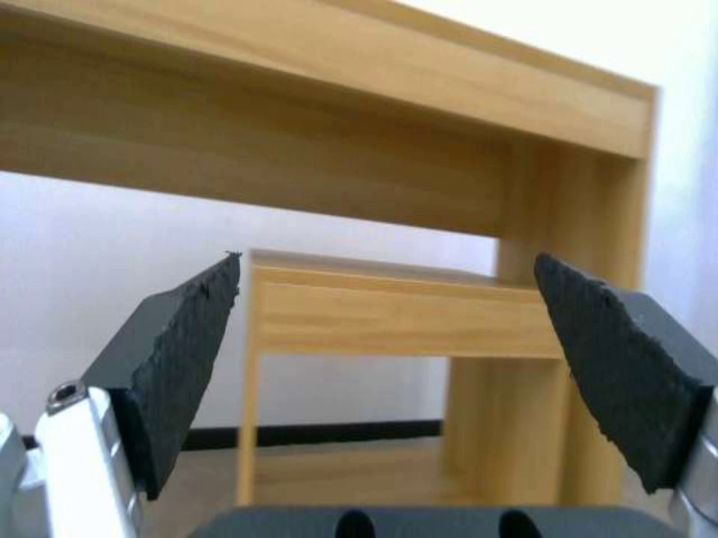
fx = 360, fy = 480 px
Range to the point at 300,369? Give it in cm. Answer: approx. 109.1 cm
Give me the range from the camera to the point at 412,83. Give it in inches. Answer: approx. 17.5 in
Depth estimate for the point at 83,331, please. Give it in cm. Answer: approx. 96.3 cm
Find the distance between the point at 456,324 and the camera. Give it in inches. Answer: approx. 19.4 in
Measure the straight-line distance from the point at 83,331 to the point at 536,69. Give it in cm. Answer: approx. 113.4 cm
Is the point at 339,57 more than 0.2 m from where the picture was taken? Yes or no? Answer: yes
